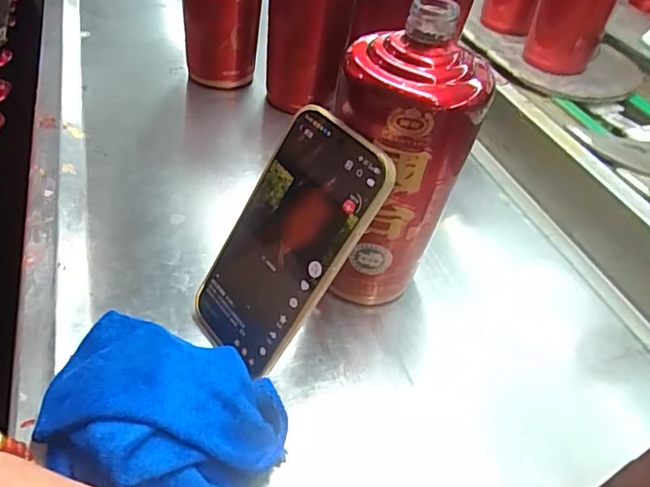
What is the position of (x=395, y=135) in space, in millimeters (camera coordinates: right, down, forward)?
(37, -57, 281)

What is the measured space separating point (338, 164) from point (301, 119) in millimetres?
39

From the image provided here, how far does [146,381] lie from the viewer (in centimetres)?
27.1

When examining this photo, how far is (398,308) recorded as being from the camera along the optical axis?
1.272 ft

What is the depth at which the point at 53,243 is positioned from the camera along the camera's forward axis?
378 millimetres

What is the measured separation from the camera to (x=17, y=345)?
0.318 m

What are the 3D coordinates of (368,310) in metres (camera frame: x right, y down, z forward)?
(0.032, 0.049, 0.388)

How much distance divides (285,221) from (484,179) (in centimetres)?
26.7

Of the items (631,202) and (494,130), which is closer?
(631,202)

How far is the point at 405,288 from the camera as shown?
38.9cm

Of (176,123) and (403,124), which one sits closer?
(403,124)

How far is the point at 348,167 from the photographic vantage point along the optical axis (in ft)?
0.937

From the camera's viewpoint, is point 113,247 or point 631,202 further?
point 631,202

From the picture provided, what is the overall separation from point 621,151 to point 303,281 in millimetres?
366

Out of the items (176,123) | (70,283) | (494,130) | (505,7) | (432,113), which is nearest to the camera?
(432,113)

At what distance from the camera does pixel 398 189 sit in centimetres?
30.2

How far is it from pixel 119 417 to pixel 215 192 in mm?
241

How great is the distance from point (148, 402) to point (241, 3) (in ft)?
1.332

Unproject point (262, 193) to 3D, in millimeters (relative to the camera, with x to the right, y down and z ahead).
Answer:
(-39, -31, 323)

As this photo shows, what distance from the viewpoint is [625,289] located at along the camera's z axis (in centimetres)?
45.5

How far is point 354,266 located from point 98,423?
0.596 feet

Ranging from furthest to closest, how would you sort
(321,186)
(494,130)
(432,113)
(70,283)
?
(494,130), (70,283), (321,186), (432,113)

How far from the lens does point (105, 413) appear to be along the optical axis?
252 mm
